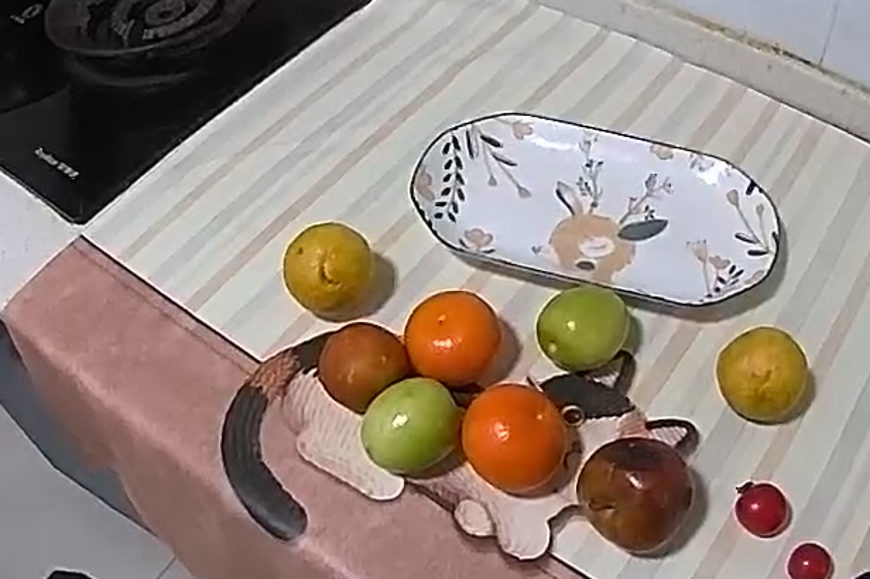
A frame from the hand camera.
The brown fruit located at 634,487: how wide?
0.066 m
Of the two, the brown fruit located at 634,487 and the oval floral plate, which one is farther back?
the oval floral plate
